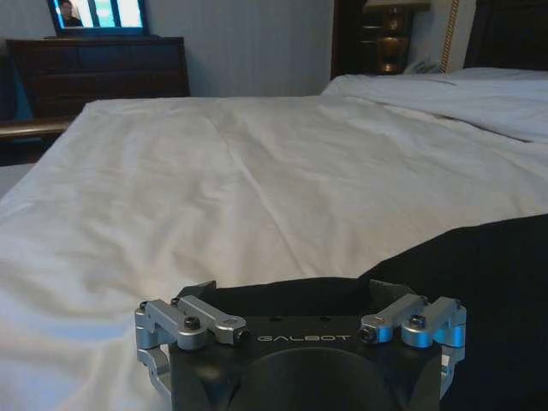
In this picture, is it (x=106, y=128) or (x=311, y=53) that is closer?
(x=106, y=128)

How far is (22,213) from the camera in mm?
469

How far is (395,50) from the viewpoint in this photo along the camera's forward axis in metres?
2.329

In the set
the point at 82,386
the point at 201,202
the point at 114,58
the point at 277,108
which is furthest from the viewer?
the point at 114,58

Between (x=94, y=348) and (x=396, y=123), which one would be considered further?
(x=396, y=123)

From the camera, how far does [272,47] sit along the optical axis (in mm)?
3309

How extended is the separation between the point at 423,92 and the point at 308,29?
2642 millimetres

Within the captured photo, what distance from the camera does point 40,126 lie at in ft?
4.162

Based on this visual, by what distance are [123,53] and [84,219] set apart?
252.4 centimetres

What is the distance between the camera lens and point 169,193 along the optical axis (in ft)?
1.685

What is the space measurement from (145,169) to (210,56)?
2898mm

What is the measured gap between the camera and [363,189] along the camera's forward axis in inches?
20.88

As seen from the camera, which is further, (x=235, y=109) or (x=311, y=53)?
(x=311, y=53)

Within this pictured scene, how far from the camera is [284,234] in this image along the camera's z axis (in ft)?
1.331

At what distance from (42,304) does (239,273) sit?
18.0cm

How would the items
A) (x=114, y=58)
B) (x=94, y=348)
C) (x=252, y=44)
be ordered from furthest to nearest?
1. (x=252, y=44)
2. (x=114, y=58)
3. (x=94, y=348)

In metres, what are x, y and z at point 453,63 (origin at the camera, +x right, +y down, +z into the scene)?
(1.148, -0.946, 2.169)

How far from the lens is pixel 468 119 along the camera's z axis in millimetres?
946

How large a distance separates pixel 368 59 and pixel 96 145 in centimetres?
328.2

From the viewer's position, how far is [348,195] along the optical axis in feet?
1.675

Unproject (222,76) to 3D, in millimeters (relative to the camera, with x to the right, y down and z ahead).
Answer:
(-518, -1289, 3257)

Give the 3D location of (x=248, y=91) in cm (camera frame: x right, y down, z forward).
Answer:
(-27.3, -119.8, 340.2)

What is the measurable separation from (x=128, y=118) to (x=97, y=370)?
94.4 centimetres
